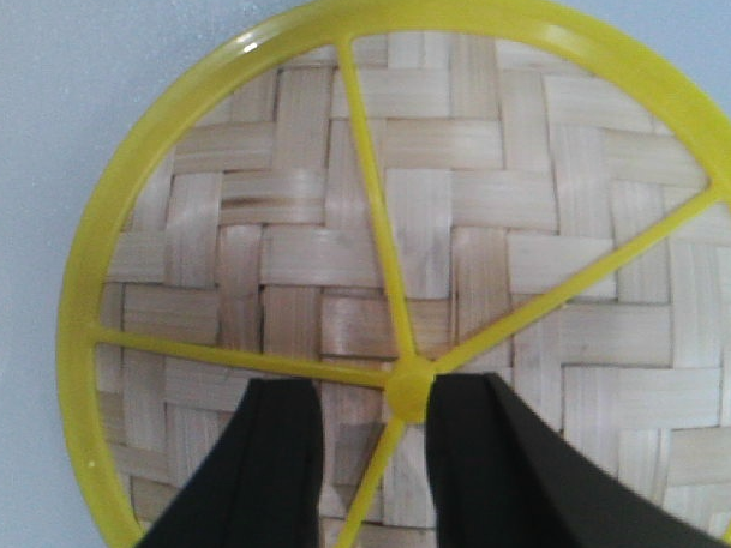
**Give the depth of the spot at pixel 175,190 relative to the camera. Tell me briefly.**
Looks like 17.2cm.

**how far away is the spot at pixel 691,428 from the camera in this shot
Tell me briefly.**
Around 15.9cm.

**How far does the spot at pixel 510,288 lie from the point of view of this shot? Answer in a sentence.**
It's roughly 15.3cm from the lens.

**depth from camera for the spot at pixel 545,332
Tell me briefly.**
15.3cm, roughly.

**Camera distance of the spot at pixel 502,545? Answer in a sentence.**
It's roughly 7.6cm from the lens.

